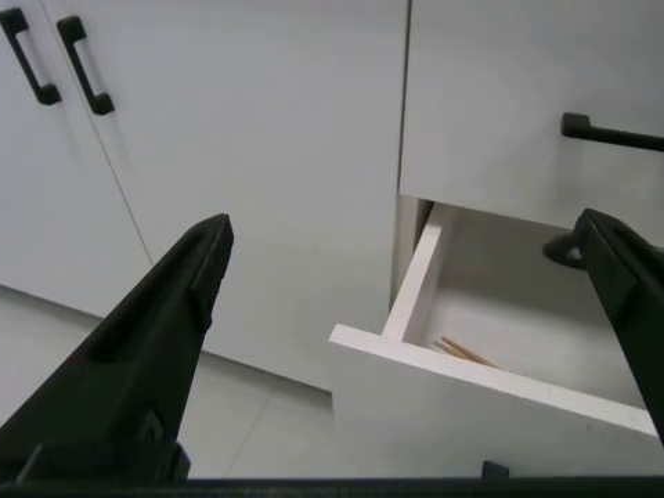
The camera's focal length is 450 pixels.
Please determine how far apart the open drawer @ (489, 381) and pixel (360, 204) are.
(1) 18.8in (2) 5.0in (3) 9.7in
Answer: 3
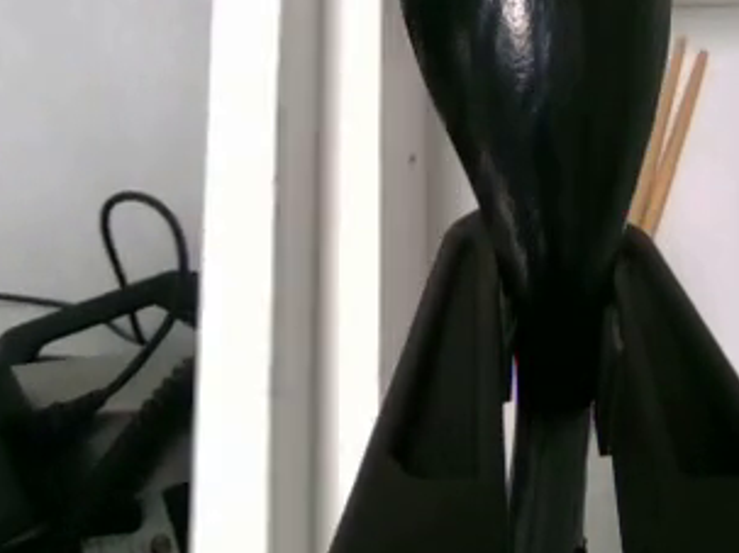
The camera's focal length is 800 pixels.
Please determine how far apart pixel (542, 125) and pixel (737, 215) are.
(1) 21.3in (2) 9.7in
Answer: 2
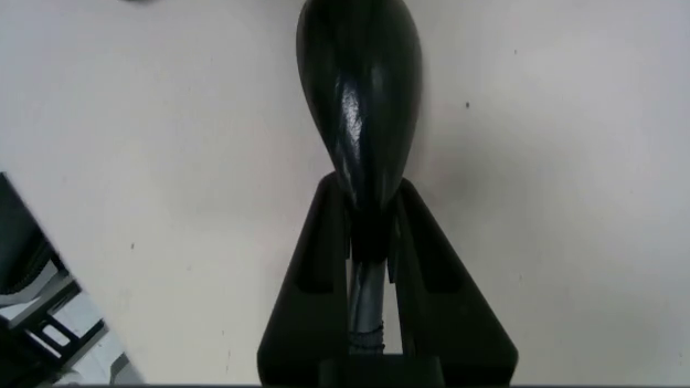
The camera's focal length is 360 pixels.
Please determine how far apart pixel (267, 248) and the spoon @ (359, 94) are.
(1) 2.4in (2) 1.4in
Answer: 1
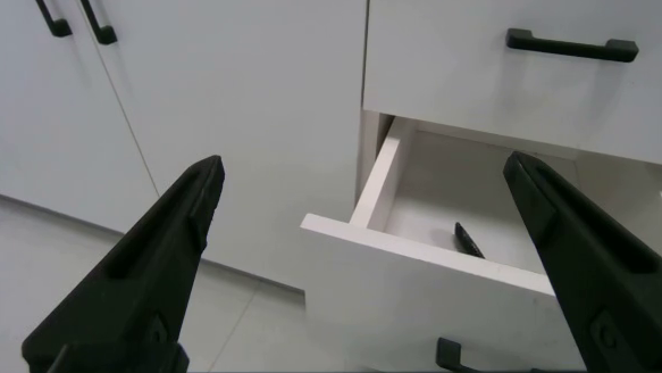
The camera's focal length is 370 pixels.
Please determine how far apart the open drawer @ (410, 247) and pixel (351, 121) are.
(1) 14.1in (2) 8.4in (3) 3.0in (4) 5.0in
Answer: 2
